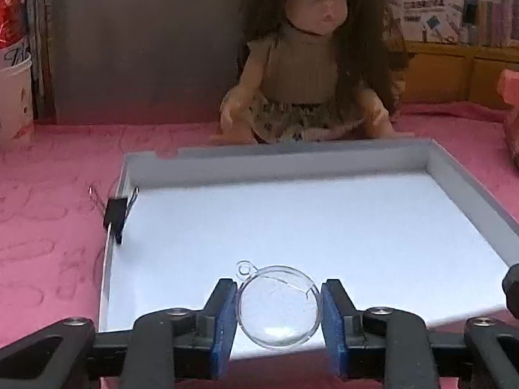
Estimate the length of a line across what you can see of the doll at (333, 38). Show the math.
Real size ~ 15.6 cm
Endpoints: (244, 41), (386, 37)
Size in the image = sqrt((386 - 244)**2 + (41 - 37)**2) = 142 px
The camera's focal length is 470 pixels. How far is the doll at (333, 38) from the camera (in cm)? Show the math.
Depth = focal length * real size / size in the image = 470 * 15.6 / 142 = 51.6 cm
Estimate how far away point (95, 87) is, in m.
0.511
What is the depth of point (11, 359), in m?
0.075
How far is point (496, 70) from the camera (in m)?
0.598
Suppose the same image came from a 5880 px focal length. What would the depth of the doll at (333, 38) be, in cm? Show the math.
Depth = focal length * real size / size in the image = 5880 * 15.6 / 142 = 646.0 cm
